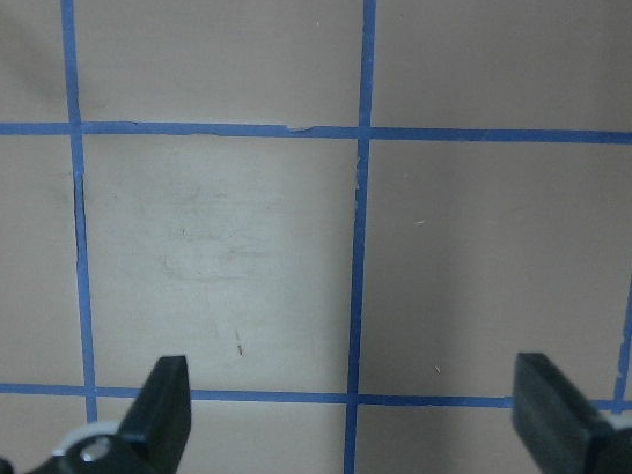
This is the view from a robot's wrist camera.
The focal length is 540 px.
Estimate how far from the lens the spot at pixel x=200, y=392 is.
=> 0.489 m
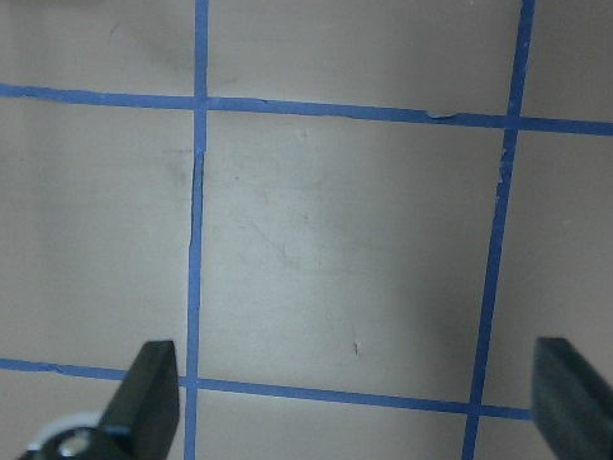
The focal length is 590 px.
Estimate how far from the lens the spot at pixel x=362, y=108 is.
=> 0.446 m
